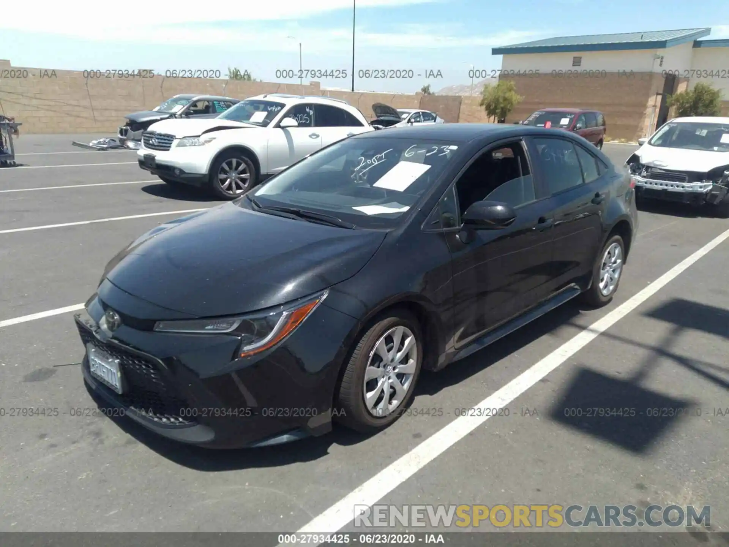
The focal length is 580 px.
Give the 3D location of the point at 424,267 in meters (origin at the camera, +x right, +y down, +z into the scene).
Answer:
(0.34, -0.04, 3.27)

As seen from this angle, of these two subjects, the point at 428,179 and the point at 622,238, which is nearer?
the point at 428,179

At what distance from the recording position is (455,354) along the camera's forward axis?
362 cm

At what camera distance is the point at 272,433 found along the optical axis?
2.79 m

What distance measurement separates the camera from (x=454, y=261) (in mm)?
3457

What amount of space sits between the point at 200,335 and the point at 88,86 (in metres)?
26.7

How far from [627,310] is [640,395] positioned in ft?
5.58

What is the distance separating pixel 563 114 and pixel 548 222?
54.8ft

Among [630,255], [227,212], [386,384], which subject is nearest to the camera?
[386,384]

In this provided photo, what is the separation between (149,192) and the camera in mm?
10375

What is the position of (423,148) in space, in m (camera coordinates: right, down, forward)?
(0.41, -0.86, 4.00)

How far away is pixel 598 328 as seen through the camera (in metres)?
4.91

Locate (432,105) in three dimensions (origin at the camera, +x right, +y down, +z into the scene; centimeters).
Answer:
(489, -1206, 4156)

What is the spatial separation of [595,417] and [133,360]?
267 centimetres

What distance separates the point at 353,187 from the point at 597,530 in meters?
2.47

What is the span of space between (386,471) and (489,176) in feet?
6.87

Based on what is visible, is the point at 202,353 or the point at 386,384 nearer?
the point at 202,353

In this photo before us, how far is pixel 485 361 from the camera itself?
4219 millimetres

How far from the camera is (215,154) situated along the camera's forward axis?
31.0 ft

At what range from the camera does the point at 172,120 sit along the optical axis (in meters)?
10.6

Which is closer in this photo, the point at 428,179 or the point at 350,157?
the point at 428,179

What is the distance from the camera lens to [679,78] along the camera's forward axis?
4166 centimetres

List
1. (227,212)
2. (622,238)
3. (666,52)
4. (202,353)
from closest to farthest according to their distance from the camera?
1. (202,353)
2. (227,212)
3. (622,238)
4. (666,52)
